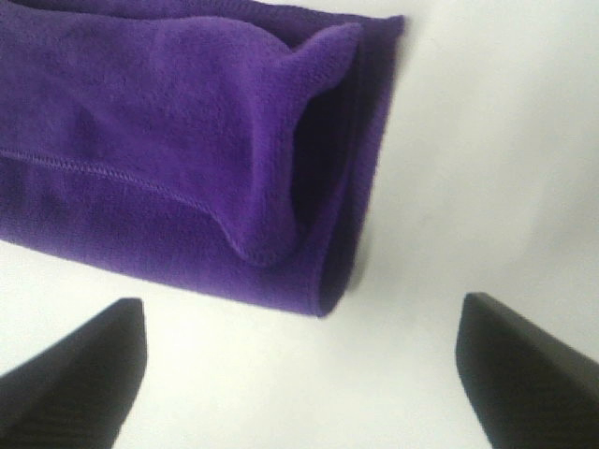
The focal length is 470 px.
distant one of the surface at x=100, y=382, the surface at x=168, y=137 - The surface at x=168, y=137.
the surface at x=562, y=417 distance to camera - 7.8 cm.
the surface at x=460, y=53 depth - 17.8 cm.
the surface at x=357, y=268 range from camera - 19.5 cm.
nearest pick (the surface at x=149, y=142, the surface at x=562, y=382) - The surface at x=562, y=382.
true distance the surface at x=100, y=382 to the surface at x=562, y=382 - 8.6 cm.
